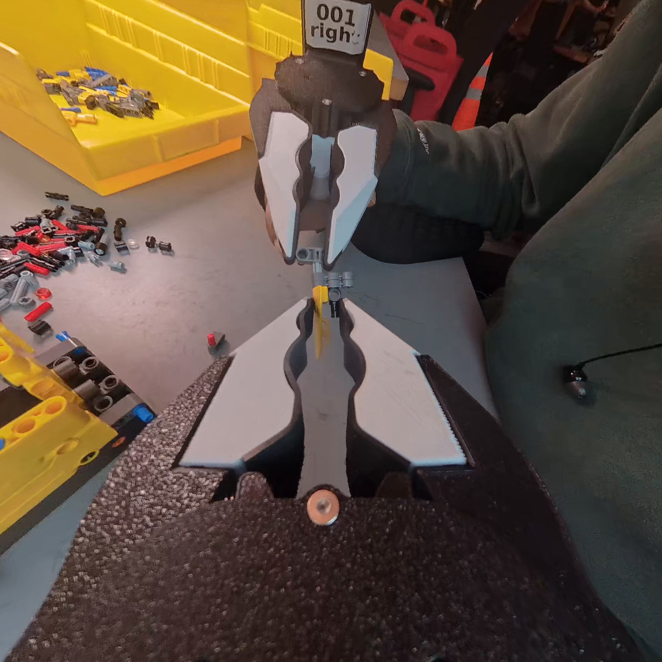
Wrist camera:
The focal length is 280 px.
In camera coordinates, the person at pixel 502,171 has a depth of 30.6 centimetres.
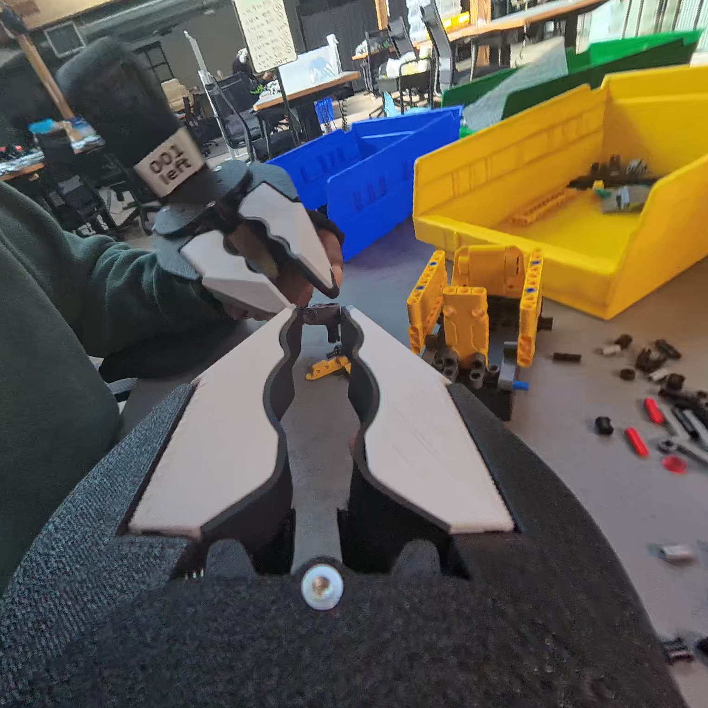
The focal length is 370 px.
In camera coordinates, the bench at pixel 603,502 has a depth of 19.5 centimetres.
